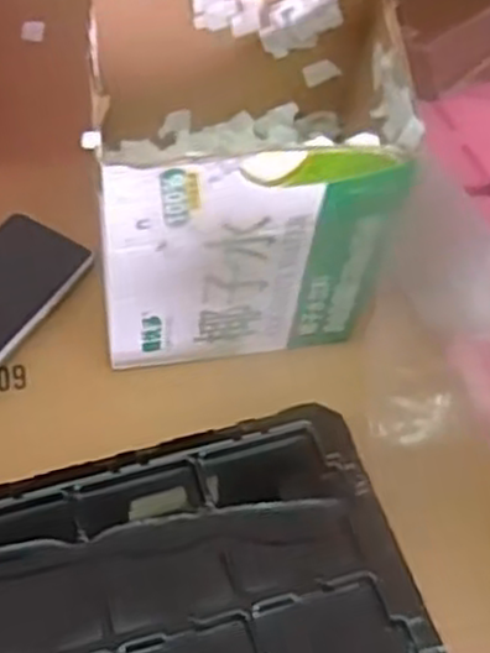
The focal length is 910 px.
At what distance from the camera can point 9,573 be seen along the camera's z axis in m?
0.527

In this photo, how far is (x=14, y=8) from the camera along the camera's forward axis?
2.881 ft

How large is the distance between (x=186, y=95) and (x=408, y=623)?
0.374 metres

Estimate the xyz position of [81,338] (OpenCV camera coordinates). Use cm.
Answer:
(-12.1, 1.0, 66.1)

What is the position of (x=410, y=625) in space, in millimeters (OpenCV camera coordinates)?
(98, 179, 532)

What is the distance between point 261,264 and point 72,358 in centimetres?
17.0

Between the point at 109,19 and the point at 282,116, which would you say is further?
the point at 282,116

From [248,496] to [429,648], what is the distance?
14.3 centimetres

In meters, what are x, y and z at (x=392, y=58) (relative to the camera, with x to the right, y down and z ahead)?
(0.086, -0.157, 0.564)

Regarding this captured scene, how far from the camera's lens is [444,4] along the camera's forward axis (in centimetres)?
97.9

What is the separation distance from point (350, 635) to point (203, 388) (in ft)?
0.685

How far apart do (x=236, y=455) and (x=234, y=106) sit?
0.811 ft

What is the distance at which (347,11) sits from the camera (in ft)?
2.026

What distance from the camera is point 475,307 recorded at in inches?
23.89

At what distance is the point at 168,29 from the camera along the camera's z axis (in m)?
0.578

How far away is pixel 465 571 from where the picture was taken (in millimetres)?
588

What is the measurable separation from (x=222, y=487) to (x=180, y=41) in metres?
0.282

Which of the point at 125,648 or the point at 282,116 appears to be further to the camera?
the point at 282,116

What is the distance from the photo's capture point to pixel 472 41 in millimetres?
759

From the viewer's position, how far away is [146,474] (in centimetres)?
56.8
